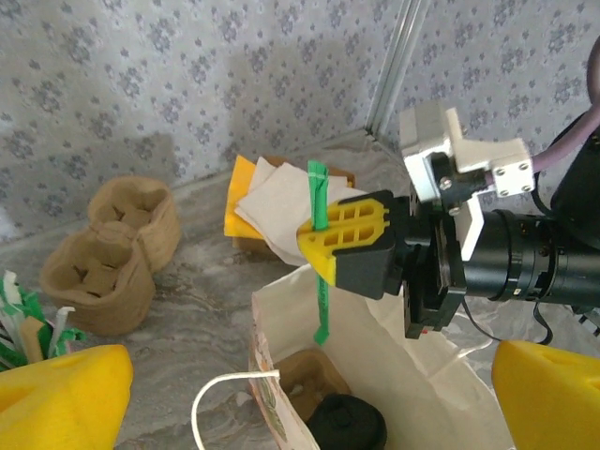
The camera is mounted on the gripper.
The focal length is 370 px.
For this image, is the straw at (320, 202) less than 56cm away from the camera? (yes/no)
yes
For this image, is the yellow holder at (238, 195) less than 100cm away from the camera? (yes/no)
yes
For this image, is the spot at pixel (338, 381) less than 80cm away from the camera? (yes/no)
yes
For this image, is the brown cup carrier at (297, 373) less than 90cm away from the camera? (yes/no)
yes
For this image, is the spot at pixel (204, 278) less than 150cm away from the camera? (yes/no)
yes
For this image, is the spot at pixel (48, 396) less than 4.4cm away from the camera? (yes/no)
no
